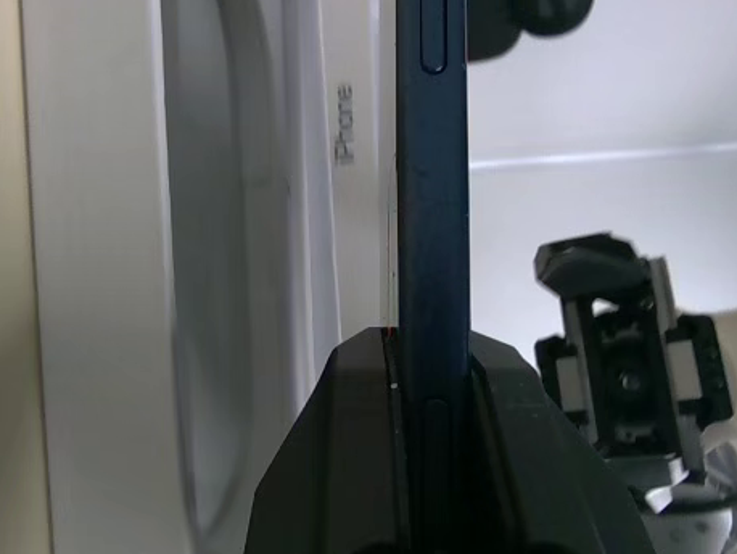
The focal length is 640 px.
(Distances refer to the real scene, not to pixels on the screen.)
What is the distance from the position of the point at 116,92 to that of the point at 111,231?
0.94 inches

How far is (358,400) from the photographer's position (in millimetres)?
72

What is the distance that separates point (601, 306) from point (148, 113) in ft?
0.581

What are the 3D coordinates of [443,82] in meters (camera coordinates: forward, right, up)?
(0.076, 0.009, 0.023)

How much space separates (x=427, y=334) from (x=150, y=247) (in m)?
0.055

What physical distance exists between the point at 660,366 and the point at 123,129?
18.5 cm

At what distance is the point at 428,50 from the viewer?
7.6 cm

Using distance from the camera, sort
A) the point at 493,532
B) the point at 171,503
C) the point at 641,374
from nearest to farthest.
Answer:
the point at 493,532 → the point at 171,503 → the point at 641,374

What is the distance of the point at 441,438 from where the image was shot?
0.237 feet

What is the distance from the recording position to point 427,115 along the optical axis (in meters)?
0.076

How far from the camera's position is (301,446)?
0.068 m

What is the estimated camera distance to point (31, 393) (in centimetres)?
10.9

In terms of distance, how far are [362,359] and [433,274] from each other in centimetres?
1.6

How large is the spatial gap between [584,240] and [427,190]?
14.7cm

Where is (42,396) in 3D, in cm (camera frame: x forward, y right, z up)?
(10.9, -5.7, -2.1)

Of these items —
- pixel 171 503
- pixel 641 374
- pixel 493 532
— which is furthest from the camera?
pixel 641 374

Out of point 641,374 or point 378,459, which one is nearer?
point 378,459

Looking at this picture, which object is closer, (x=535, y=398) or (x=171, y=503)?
(x=535, y=398)

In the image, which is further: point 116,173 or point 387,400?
point 116,173

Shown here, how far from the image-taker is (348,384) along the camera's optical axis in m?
0.075

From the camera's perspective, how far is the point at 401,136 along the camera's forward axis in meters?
0.076

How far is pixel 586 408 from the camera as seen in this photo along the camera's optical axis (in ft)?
0.729

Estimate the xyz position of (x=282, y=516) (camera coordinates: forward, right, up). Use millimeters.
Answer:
(61, -8, -24)
